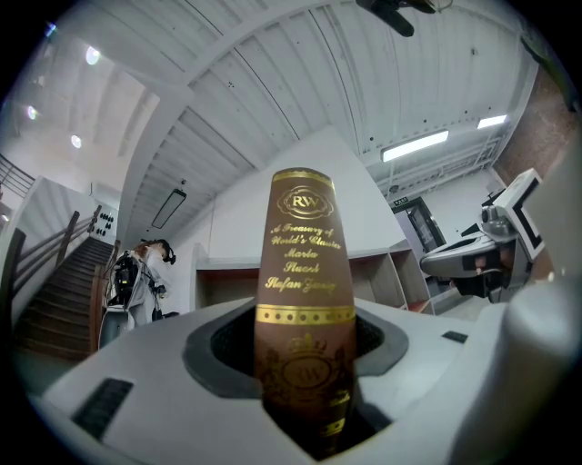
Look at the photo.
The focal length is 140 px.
How much distance separates the camera from the surface at 395,182?
Answer:
2.22 meters
Depth of the surface at 265,179 from the viewer?
Answer:
1.50 meters
What's the depth to the surface at 403,206?
Answer:
2.52 meters
